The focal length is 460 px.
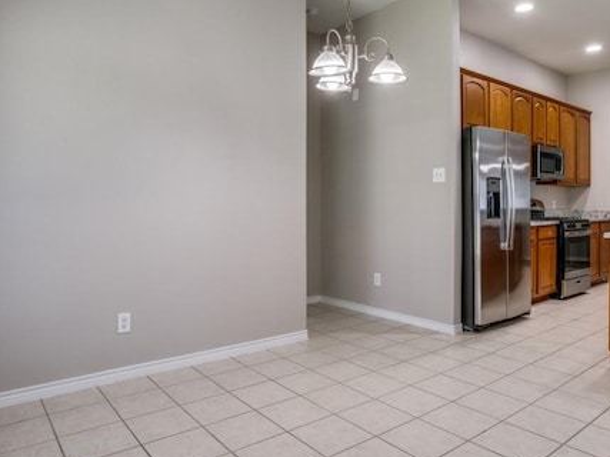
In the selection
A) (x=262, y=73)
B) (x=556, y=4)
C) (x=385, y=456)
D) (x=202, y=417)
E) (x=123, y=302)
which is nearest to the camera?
(x=385, y=456)

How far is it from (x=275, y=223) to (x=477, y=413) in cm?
193

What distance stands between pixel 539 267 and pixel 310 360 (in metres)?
3.10

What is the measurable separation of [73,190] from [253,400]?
162cm

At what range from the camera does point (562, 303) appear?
17.0 ft

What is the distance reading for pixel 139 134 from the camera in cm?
299

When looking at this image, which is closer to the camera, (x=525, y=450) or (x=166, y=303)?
(x=525, y=450)

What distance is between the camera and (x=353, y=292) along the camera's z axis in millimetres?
4888

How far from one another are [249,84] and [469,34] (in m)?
2.99

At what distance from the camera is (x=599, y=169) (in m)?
6.40

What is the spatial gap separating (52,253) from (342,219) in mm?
2896

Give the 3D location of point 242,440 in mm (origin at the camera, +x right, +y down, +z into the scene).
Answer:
(-297, 1008, 2266)

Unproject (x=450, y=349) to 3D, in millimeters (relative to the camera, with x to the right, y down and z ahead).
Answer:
(1130, 929, 3599)

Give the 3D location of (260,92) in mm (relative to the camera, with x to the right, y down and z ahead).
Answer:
(-336, -1046, 3526)

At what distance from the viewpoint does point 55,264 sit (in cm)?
274

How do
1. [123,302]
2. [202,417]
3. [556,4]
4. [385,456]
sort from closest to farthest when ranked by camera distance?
[385,456], [202,417], [123,302], [556,4]

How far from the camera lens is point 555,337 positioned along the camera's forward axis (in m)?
3.86

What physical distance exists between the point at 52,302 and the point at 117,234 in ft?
1.70

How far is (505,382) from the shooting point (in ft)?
9.60

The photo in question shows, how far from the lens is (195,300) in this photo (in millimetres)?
3281

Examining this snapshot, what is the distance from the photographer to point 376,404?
8.61ft

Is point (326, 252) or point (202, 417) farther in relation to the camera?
point (326, 252)

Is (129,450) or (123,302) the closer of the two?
(129,450)
